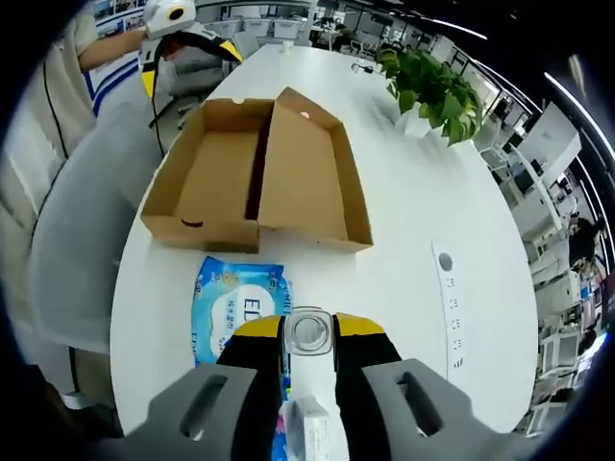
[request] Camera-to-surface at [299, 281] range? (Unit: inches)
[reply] 10.8
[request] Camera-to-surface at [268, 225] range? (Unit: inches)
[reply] 8.5
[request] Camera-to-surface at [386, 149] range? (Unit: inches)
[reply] 18.7
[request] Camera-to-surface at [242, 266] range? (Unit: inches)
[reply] 9.0
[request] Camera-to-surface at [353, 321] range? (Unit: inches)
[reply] 3.7
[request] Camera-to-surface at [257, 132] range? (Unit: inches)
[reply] 16.0
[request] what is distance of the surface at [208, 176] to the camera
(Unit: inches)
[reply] 13.1
